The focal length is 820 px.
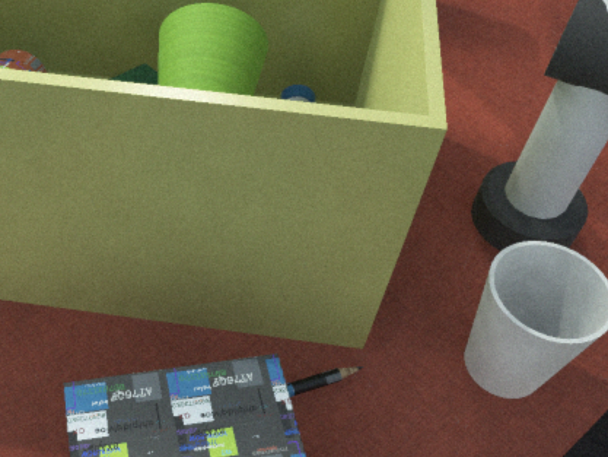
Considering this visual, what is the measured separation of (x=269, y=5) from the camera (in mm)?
679

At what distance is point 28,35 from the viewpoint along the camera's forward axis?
707 mm

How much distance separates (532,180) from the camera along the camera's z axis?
63.6 centimetres

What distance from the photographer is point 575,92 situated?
1.878 feet

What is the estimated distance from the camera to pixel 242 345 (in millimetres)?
592

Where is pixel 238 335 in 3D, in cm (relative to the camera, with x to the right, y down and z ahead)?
(-4.8, 7.7, 59.7)

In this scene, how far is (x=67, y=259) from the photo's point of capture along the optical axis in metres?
0.540

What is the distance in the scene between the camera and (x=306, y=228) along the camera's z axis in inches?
19.79

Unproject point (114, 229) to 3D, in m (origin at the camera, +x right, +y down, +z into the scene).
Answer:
(-0.120, 0.001, 0.513)

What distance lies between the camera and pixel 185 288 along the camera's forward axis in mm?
559

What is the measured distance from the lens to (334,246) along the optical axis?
20.26 inches

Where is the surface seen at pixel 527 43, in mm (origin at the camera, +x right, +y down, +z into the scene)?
(215, -182, 851)
